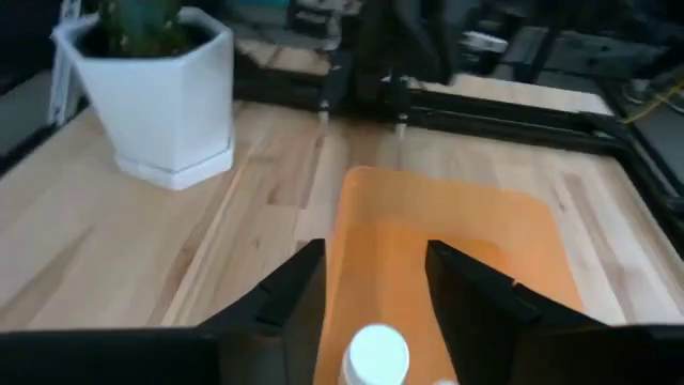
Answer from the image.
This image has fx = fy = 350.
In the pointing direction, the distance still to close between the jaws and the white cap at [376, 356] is 5.8 cm.
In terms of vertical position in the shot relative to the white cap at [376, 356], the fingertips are further up.
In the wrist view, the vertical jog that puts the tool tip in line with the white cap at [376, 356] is 10.3 cm down.
